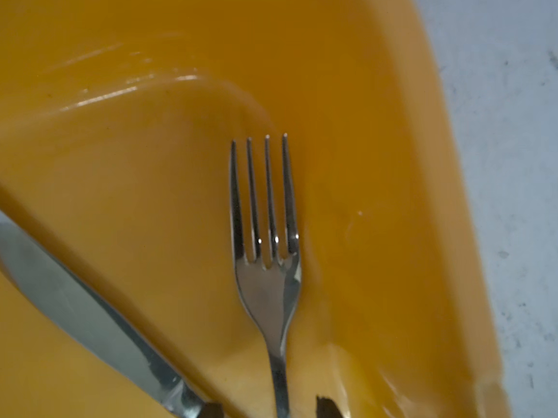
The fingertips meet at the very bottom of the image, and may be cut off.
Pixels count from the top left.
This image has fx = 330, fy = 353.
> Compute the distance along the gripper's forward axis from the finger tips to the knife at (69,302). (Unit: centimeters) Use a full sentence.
In the pointing direction, the distance still to close between the jaws and the knife at (69,302) is 2.4 cm.
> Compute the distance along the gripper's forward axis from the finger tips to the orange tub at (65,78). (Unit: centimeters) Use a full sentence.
In the pointing direction, the distance still to close between the jaws and the orange tub at (65,78) is 4.7 cm.
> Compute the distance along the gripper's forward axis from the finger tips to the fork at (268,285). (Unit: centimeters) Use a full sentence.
In the pointing direction, the distance still to close between the jaws and the fork at (268,285) is 2.7 cm.
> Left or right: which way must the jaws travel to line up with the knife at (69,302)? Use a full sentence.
To center on the knife at (69,302), the arm must translate left.
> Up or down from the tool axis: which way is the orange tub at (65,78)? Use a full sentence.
In the tool frame, the vertical direction toward the orange tub at (65,78) is up.
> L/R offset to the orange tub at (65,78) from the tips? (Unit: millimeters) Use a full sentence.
Laterally, the orange tub at (65,78) lies away from the gripper tips by 59 mm to the left.
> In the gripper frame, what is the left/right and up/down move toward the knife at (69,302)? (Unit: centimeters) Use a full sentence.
In the end effector's frame, pointing the fingers straight at the knife at (69,302) calls for a shift of 6.3 cm to the left and 2.0 cm up.
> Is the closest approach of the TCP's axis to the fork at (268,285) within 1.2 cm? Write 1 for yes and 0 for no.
0
